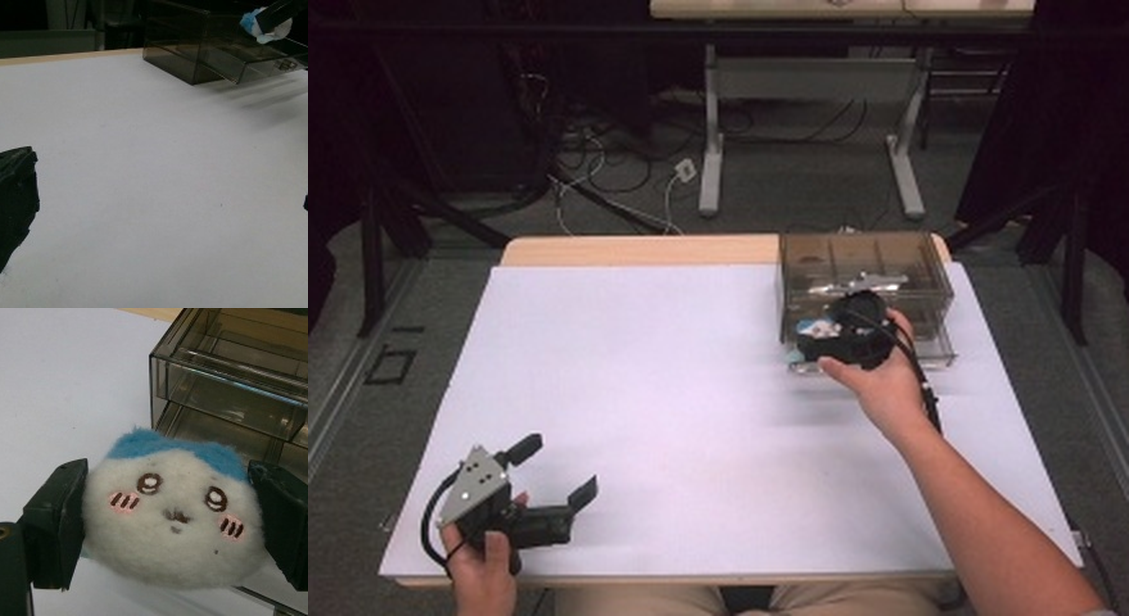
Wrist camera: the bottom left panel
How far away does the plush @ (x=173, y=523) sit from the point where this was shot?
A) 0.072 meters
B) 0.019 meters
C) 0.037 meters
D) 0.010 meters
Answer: A
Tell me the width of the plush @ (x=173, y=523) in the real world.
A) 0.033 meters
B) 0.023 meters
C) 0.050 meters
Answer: C
